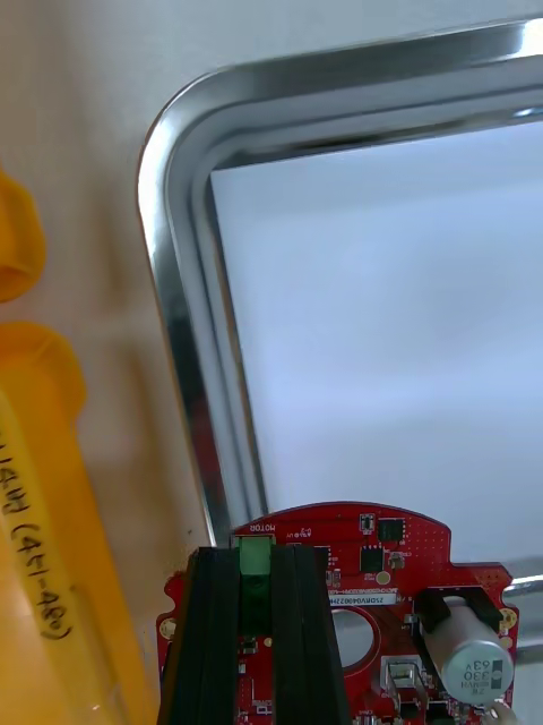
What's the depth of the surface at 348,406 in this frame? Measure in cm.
19.7 cm, roughly.
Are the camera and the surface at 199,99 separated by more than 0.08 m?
yes
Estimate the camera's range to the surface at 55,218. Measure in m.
It's about 0.177 m away.
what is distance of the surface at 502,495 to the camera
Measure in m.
Somewhere near 0.211 m.
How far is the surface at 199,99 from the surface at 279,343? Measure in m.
~0.095 m
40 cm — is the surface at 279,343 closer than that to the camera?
yes
